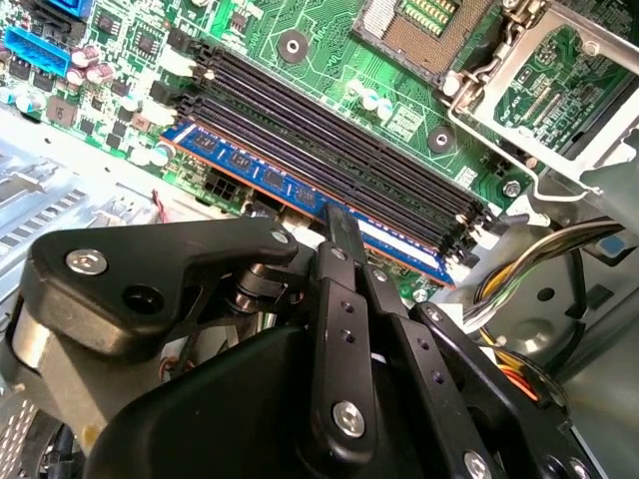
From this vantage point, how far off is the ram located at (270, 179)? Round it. The ram located at (270, 179) sits about 16 centimeters away.
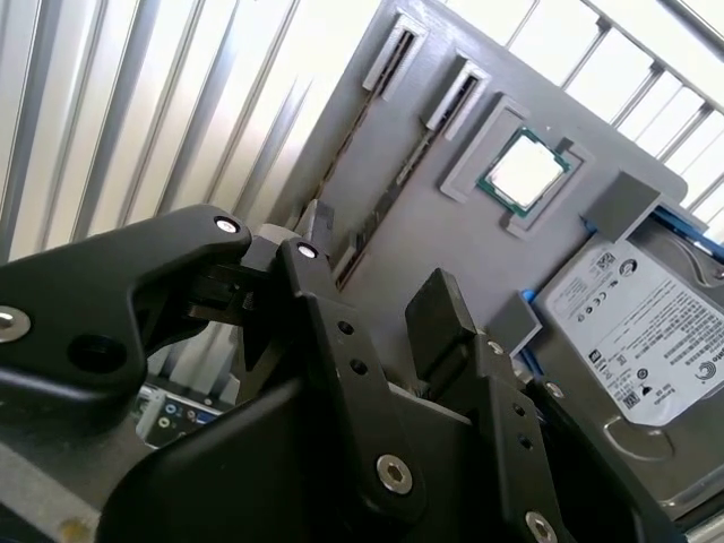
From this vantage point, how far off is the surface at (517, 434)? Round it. The surface at (517, 434) sits about 9 centimeters away.
